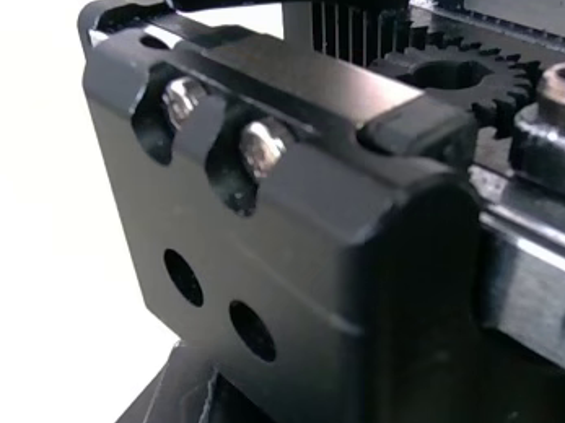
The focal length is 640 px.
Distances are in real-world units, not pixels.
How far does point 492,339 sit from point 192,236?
27mm

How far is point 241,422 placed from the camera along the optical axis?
0.240 ft

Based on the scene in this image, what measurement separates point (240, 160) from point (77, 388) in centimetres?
7.5

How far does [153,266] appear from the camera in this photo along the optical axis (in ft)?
0.206

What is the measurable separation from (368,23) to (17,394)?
0.085 m

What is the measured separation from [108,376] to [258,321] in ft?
0.217

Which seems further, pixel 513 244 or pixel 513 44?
pixel 513 44

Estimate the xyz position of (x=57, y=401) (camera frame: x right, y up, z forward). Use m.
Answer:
(-0.038, -0.032, 0.111)

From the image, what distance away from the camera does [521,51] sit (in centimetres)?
6.7

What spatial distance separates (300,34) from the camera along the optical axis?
0.079 metres

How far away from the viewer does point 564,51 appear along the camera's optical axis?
0.067m

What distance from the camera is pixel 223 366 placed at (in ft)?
0.200

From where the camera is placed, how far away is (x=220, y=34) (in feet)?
0.213

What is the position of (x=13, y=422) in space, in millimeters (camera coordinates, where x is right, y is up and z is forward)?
(-44, -35, 108)

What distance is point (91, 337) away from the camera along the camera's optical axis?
0.397 ft

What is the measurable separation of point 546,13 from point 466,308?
0.123 feet

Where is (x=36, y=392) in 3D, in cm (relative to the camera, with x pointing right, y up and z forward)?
(-4.2, -3.1, 11.3)

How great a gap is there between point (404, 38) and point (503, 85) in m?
0.018

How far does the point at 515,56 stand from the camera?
67 mm
